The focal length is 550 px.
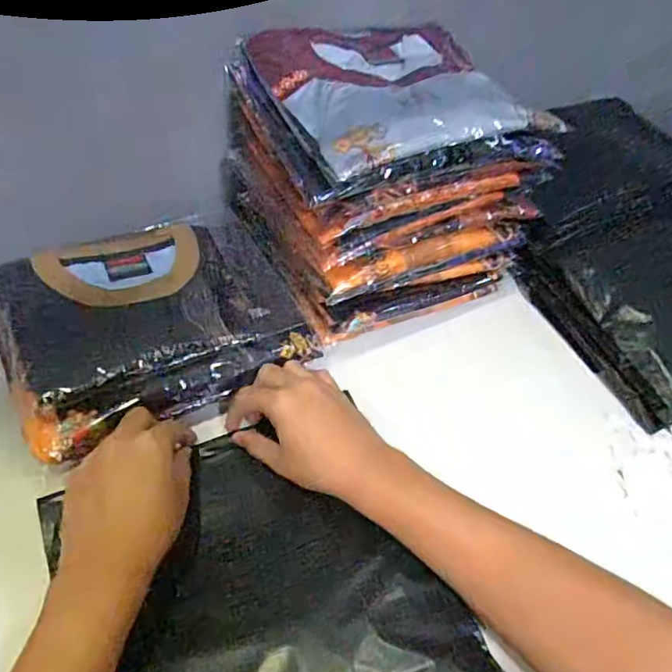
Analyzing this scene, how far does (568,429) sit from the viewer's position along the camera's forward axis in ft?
1.754

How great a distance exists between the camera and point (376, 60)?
1.671 feet

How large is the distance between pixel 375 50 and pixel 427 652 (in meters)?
0.514

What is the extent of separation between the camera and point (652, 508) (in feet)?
1.566

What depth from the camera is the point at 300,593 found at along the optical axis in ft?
1.283

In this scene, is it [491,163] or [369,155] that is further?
[491,163]

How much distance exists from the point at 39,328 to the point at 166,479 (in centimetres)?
18.0

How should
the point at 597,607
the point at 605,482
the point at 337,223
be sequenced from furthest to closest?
the point at 605,482
the point at 337,223
the point at 597,607

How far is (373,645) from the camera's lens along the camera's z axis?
37.4 centimetres

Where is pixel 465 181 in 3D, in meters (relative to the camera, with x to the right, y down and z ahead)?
(0.115, -0.137, 0.482)

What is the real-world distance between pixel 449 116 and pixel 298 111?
129 mm

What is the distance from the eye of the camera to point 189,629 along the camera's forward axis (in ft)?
1.237

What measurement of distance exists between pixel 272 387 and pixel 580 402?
304 mm

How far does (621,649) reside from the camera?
12.85 inches

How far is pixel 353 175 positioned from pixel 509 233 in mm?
227

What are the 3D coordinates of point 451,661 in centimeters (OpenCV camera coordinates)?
(7.8, 22.1, 37.2)

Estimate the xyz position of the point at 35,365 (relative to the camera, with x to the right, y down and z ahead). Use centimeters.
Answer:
(-24.4, 2.4, 44.4)

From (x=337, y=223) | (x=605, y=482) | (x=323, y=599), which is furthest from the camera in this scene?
(x=605, y=482)

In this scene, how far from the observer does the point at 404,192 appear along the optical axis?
0.459 meters

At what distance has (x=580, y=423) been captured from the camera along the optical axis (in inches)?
20.79

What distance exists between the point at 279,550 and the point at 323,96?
0.376 meters

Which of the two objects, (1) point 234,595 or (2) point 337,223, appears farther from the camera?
(2) point 337,223

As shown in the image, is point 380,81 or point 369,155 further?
point 380,81
